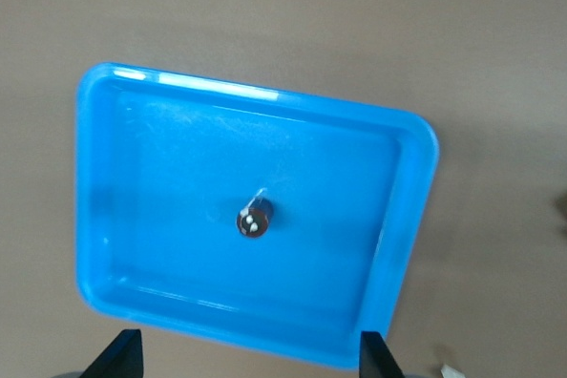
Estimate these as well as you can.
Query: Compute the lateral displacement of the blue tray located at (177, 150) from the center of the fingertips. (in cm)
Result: 8.8 cm left
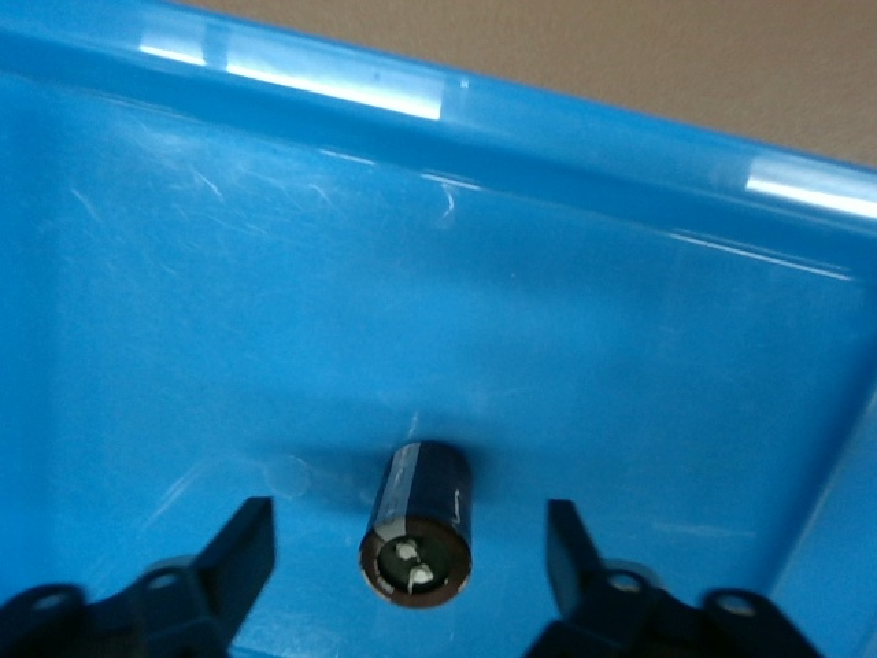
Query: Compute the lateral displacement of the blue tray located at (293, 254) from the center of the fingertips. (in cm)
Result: 3.5 cm left
